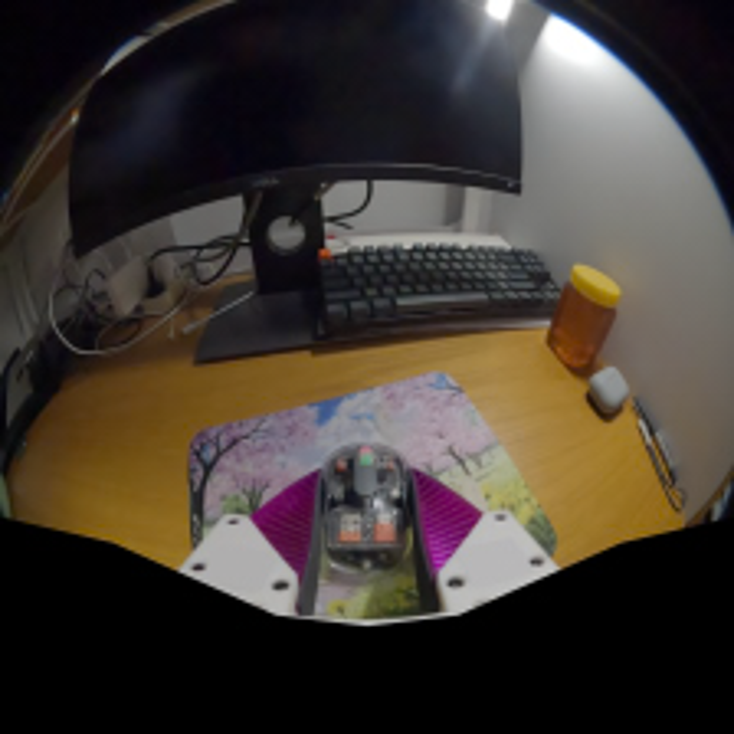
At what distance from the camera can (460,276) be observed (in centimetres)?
34.0

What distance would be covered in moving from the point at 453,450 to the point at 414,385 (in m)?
0.080

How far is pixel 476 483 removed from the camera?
20.1cm

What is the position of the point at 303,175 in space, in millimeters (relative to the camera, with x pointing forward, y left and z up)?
(217, 59, 176)

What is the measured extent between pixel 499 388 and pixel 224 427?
277mm

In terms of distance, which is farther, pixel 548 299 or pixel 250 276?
pixel 250 276

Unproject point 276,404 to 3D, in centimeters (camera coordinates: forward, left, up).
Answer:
(26.4, 8.7, -3.7)

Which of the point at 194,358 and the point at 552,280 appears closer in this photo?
the point at 194,358

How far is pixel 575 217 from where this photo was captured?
0.288 metres

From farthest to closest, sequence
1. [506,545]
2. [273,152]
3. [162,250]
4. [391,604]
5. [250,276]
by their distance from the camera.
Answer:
1. [250,276]
2. [162,250]
3. [273,152]
4. [391,604]
5. [506,545]

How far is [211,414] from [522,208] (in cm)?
55.5

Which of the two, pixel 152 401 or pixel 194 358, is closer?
pixel 152 401

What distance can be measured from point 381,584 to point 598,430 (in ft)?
0.874

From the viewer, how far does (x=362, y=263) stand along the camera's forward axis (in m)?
0.339

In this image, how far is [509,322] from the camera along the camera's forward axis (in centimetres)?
35.0

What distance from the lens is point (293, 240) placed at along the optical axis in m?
0.370

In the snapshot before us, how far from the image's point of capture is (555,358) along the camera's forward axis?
1.029 ft

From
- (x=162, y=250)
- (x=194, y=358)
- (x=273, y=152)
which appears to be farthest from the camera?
(x=162, y=250)

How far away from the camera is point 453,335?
1.124ft

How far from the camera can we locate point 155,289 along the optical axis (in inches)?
15.34

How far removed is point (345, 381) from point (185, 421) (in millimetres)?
173

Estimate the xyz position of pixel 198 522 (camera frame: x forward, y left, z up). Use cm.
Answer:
(16.9, 13.3, -12.3)

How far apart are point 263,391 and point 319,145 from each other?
0.808 ft
